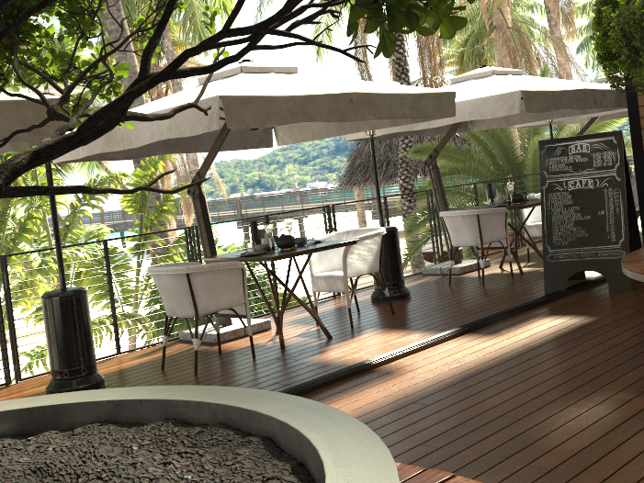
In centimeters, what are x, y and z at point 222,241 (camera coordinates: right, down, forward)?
(-730, -7, 6097)

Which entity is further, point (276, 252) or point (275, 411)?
point (276, 252)

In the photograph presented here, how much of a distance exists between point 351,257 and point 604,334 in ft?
7.46

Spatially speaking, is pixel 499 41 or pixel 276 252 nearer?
pixel 276 252

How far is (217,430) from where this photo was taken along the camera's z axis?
1670 mm

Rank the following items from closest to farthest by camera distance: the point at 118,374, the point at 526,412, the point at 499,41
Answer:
the point at 526,412 → the point at 118,374 → the point at 499,41

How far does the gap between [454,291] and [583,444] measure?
4.62 m

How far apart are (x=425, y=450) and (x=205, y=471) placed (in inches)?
97.8

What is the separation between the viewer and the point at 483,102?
7.61 m

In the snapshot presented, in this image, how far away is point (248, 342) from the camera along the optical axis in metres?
6.89

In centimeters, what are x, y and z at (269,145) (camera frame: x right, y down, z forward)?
(-53, -98, 835)

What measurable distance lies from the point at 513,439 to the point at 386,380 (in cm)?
142

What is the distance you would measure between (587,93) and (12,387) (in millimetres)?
5929

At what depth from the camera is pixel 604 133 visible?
717 cm

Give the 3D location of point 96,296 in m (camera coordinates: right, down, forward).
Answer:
(-3.50, 0.84, 13.05)

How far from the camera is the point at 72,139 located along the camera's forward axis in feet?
4.99

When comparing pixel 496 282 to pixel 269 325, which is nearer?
pixel 269 325

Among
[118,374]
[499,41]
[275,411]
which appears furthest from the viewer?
[499,41]

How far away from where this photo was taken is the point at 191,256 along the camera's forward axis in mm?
7601

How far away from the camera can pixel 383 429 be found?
414 cm

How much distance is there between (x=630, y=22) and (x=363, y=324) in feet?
12.1

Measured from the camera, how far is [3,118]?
4137 millimetres

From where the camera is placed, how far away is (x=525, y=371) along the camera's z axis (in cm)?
484
